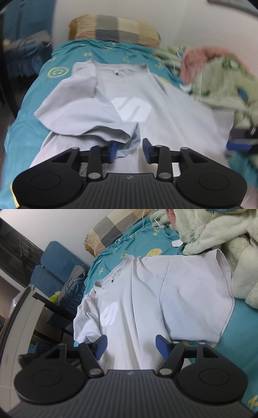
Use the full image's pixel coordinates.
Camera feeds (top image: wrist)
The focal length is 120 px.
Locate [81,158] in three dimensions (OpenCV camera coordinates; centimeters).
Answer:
(-4.0, 3.8, 8.7)

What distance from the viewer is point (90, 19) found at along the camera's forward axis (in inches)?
26.83

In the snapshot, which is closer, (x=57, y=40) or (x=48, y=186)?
(x=48, y=186)

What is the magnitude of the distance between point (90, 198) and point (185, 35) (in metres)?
1.398

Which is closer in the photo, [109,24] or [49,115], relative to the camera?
[49,115]

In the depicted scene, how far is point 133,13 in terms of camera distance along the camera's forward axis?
83.8 centimetres

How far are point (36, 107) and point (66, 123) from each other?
0.106m

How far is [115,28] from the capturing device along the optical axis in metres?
0.729

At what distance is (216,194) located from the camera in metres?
0.036

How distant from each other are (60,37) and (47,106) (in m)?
0.978

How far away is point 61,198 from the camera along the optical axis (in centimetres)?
3.8

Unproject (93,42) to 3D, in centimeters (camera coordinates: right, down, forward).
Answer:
(-22.3, -42.5, 62.5)

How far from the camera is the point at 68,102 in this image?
0.214m

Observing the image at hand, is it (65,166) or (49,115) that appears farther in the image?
(49,115)

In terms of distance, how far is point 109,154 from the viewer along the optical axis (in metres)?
0.095

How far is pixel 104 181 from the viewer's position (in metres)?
0.055

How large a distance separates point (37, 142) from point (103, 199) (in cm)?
18.5
